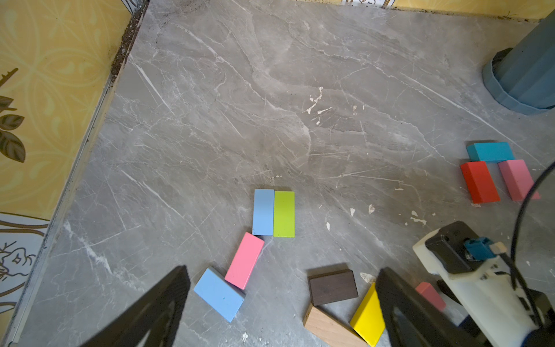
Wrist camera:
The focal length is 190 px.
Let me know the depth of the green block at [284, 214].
about 27.5 centimetres
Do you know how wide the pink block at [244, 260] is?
about 2.9 centimetres
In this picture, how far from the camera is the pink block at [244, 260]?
about 25.5 centimetres
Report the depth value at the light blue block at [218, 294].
about 24.3 centimetres
